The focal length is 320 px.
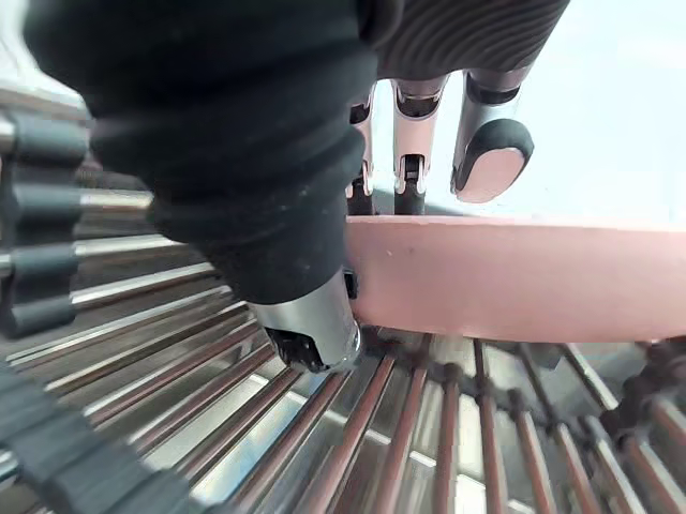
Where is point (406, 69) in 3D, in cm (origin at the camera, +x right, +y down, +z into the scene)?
(1.4, -4.0, 6.3)

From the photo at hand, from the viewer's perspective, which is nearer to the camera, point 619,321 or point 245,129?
point 245,129

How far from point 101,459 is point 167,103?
79mm

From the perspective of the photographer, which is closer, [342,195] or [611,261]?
[342,195]

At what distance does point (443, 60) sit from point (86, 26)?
0.06 meters

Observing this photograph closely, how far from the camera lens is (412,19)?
0.179 ft

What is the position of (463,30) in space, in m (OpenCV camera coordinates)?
(0.021, -0.040, 0.053)

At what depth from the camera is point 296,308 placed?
72 mm

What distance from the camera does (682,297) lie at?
109mm

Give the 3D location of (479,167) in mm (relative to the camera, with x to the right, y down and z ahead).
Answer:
(45, -32, 101)

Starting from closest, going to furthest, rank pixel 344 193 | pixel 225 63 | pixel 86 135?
pixel 225 63 → pixel 344 193 → pixel 86 135

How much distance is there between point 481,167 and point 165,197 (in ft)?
0.30

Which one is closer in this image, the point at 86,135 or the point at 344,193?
the point at 344,193

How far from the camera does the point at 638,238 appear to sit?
0.354 ft

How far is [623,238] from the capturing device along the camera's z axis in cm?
10.9

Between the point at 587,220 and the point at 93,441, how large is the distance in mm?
161

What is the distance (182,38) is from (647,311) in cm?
16.0

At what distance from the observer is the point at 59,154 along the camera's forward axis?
0.280 ft

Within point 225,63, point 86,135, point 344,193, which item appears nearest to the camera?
point 225,63

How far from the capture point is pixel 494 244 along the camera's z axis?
0.326ft

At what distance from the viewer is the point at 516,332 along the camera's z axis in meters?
0.12

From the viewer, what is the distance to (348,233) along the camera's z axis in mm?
101
